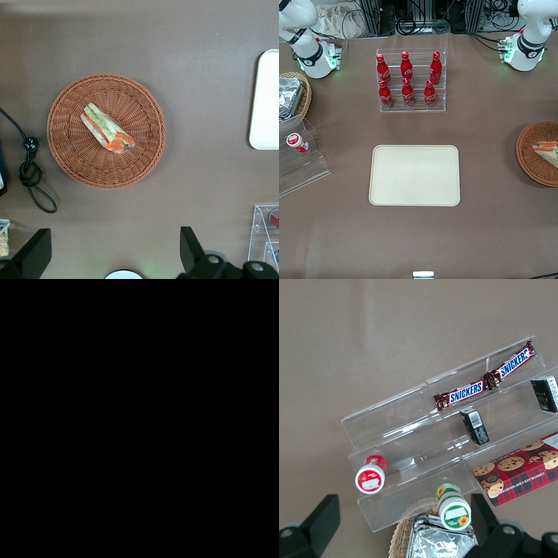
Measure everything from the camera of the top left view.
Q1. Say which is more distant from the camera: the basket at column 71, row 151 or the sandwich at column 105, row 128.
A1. The basket

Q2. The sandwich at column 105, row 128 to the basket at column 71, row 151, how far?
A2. Roughly 14.7 centimeters

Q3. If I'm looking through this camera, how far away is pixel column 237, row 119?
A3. Roughly 61.3 centimeters

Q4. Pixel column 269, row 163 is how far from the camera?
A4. Roughly 63.4 centimeters

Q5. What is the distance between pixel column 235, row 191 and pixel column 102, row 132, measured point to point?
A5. Roughly 42.5 centimeters

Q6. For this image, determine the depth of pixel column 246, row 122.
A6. Roughly 61.5 centimeters

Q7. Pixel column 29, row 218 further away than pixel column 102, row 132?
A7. Yes

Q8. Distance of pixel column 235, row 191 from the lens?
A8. Roughly 65.0 centimeters

